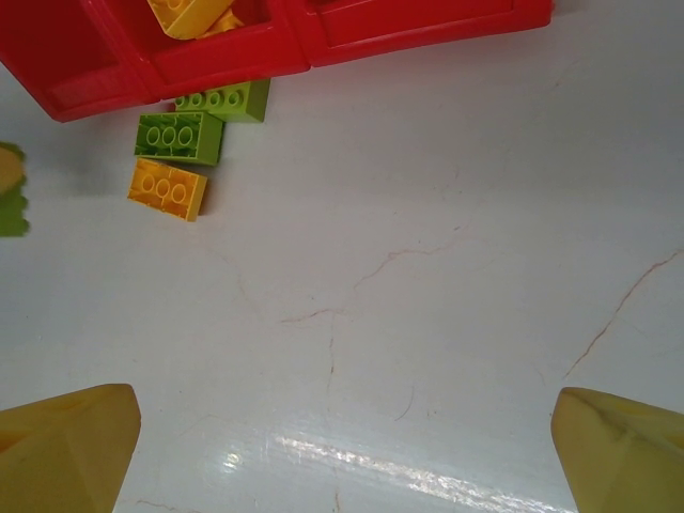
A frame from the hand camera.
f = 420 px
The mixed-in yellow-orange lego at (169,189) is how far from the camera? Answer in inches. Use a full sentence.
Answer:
Measured from the camera, the mixed-in yellow-orange lego at (169,189) is 11.2 in away.
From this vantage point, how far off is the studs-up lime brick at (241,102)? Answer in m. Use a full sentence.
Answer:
Along the camera's viewing axis, the studs-up lime brick at (241,102) is 0.262 m out.
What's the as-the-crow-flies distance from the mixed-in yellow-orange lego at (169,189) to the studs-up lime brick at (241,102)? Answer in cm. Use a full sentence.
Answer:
A string stretched from the mixed-in yellow-orange lego at (169,189) to the studs-up lime brick at (241,102) would measure 7.8 cm.
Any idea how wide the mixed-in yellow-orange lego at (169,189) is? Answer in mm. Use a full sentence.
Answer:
The physical width of the mixed-in yellow-orange lego at (169,189) comes out to 29 mm.
